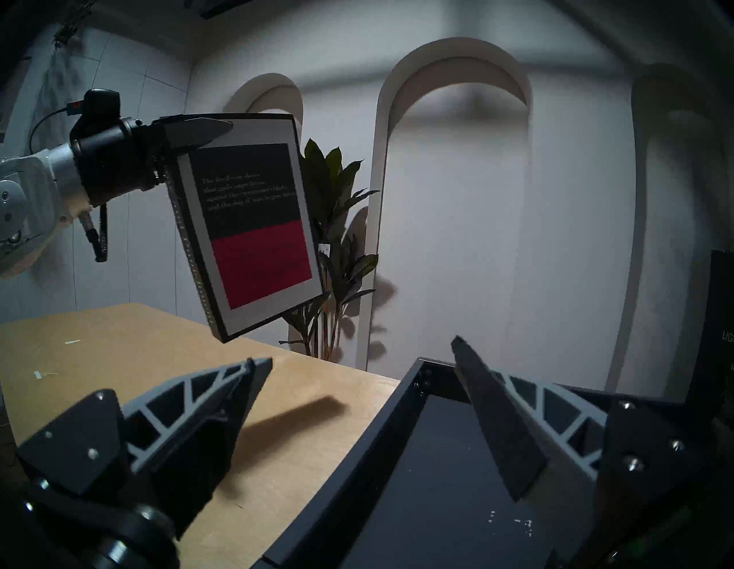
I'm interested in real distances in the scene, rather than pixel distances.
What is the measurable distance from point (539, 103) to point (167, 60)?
260.4 centimetres

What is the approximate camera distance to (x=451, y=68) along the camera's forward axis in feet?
4.754

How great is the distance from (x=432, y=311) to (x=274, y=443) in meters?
1.359

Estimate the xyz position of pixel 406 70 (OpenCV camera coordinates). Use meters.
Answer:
(0.247, -1.236, 1.465)

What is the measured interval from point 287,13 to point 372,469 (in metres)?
2.556

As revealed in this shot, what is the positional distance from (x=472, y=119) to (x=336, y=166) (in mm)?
829

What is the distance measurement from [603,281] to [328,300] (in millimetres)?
1376

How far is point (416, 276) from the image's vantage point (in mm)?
1655

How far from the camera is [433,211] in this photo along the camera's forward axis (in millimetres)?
1579

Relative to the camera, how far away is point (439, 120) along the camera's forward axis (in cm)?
151.2

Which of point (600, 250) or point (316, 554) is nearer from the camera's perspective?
point (316, 554)

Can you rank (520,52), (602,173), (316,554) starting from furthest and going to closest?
(520,52) → (602,173) → (316,554)

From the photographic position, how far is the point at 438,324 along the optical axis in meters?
1.625

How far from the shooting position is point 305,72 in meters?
1.601

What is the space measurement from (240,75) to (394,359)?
228.6 centimetres

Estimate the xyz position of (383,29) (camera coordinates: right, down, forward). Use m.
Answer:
(0.117, -1.476, 1.388)

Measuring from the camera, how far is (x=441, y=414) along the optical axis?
14.65 inches

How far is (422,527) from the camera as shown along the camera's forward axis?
20.2 centimetres

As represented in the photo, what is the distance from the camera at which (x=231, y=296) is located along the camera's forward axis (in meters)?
0.344

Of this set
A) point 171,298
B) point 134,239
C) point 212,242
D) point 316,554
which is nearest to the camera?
point 316,554

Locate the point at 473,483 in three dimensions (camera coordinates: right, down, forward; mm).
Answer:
(109, 195, 251)

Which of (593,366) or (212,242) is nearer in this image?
(212,242)

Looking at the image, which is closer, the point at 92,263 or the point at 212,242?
the point at 212,242
